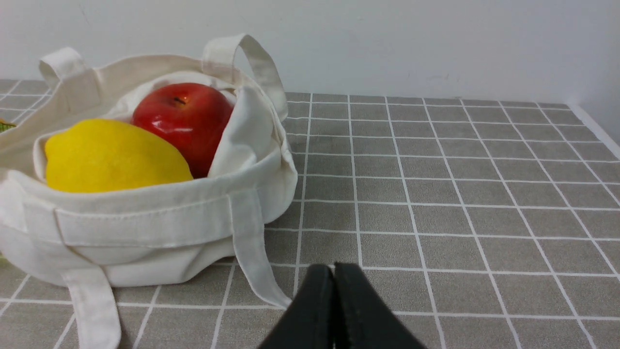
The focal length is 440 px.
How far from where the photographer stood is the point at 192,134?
11.83 inches

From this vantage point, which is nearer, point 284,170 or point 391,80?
point 284,170

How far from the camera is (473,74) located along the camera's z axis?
1.835 feet

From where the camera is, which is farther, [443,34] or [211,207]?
[443,34]

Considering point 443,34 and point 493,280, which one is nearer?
point 493,280

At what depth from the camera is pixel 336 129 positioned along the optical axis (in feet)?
1.647

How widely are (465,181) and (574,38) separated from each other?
25.2 cm

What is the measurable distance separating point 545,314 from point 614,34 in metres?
0.561

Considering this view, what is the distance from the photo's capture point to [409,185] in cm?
42.4

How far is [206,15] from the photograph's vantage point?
517 millimetres

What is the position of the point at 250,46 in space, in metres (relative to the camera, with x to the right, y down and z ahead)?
(-0.048, -0.107, 0.355)

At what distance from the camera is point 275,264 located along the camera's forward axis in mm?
336

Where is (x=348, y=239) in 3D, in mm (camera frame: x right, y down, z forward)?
(31, 50, 360)

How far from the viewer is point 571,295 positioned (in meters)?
0.326

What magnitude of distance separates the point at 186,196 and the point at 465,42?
0.418 m

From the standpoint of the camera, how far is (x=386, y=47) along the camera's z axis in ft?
1.765

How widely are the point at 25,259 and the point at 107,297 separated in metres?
0.057

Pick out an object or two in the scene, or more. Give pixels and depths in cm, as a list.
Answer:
- bag (145,228): 25.9 cm
